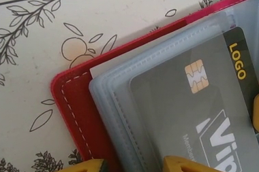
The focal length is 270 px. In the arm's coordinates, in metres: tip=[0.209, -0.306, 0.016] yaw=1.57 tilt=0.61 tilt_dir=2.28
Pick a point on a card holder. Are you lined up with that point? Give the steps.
Card holder: at (73, 111)
Where the gripper would land if lowered straight down: (134, 170)
Error right in the picture: about -0.019 m
Error up in the picture: about 0.022 m
Picture right, in the arm's axes = (cos(yaw), sin(yaw)) = (cos(1.57), sin(1.57)) = (0.001, 1.000)
Picture up, in the arm's axes = (-sin(yaw), cos(yaw)) = (-1.000, 0.001)
Move = error right * picture right + error up * picture up = -0.019 * (0.001, 1.000) + 0.022 * (-1.000, 0.001) = (-0.022, -0.019) m
Goal = tip + move = (0.209, -0.306) + (-0.022, -0.019) = (0.187, -0.325) m
Distance to move = sqrt((-0.022)^2 + (-0.019)^2) = 0.029 m
Lined up (within 0.02 m)? 0.029 >= 0.02, so no
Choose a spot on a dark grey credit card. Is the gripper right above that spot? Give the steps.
Dark grey credit card: at (186, 118)
Where the gripper would land if lowered straight down: (134, 170)
Error right in the picture: about 0.020 m
Error up in the picture: about 0.016 m
Picture right, in the arm's axes = (cos(yaw), sin(yaw)) = (cos(1.57), sin(1.57)) = (0.001, 1.000)
Picture up, in the arm's axes = (-sin(yaw), cos(yaw)) = (-1.000, 0.001)
Move = error right * picture right + error up * picture up = 0.020 * (0.001, 1.000) + 0.016 * (-1.000, 0.001) = (-0.016, 0.020) m
Goal = tip + move = (0.209, -0.306) + (-0.016, 0.020) = (0.193, -0.286) m
Distance to move = sqrt((-0.016)^2 + 0.020^2) = 0.026 m
Lined up (within 0.02 m)? 0.026 >= 0.02, so no
